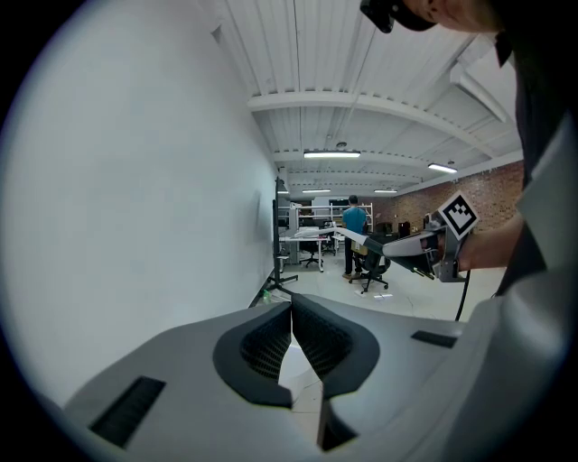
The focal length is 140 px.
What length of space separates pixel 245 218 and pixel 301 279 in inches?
61.34

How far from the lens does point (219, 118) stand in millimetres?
864

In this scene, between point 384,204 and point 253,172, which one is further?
point 384,204

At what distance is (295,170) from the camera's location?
3975 mm

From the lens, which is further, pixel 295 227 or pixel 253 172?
pixel 295 227

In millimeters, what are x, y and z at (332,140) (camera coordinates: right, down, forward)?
(858, -1842, 2411)

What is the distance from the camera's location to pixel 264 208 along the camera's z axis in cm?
220.9

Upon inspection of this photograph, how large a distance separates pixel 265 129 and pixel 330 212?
10.727 ft

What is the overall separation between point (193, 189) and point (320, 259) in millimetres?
2690

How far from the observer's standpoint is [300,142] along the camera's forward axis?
250.5 cm

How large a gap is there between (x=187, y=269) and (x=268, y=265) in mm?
1791

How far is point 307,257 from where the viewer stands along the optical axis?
362.3 cm

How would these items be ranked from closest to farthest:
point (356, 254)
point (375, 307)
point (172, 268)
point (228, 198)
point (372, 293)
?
point (172, 268)
point (228, 198)
point (375, 307)
point (372, 293)
point (356, 254)

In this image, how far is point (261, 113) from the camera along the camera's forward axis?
166.1cm

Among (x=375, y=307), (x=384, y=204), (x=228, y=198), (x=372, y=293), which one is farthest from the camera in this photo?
(x=384, y=204)

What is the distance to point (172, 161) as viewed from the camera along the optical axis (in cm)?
54.1

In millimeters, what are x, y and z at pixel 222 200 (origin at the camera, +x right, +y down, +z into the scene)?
(-561, -249, 1048)

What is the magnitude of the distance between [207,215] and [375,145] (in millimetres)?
3396

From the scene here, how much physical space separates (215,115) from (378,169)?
449.2 centimetres

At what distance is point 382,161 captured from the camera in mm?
2848

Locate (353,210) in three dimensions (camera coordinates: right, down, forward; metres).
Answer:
(1.124, -0.359, 2.294)

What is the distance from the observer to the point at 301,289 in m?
2.069

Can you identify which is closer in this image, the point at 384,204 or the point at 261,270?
the point at 261,270
